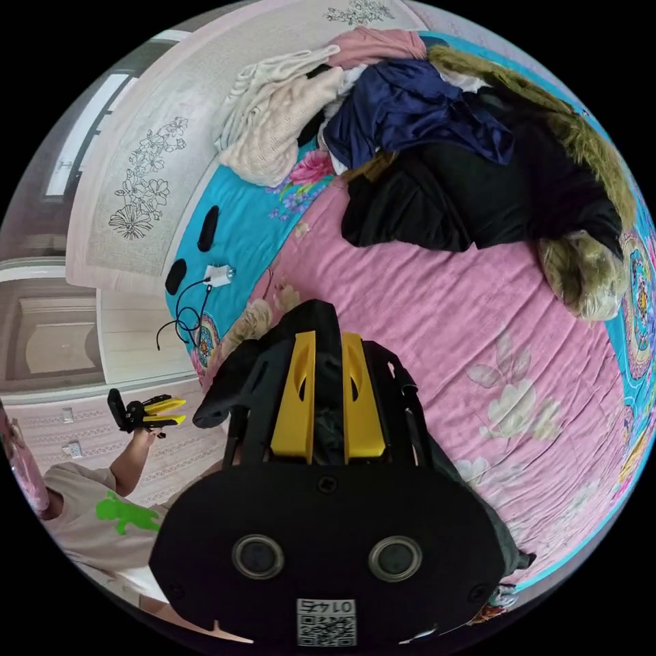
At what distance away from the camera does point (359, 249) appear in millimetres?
339

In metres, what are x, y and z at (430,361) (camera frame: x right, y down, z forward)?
(0.172, 0.043, 0.298)

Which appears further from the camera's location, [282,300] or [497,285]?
[282,300]

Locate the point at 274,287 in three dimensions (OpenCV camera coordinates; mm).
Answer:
(-134, -120, 448)

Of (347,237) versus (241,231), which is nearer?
(347,237)

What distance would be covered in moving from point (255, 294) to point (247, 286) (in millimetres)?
45

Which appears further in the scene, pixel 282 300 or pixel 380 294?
pixel 282 300

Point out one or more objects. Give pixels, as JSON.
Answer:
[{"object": "headboard", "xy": [136, 178]}, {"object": "shirt", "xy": [311, 316]}]

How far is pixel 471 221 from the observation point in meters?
0.201

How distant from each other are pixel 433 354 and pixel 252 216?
0.580 m

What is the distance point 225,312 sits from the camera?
1.809 ft

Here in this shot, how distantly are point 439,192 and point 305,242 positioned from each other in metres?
0.284

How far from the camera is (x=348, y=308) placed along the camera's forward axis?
0.356 m

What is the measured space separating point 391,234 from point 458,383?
271mm

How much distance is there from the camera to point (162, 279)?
2.380 ft

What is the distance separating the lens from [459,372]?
0.274 metres

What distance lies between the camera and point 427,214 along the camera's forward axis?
23.4 centimetres

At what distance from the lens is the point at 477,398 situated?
0.849ft
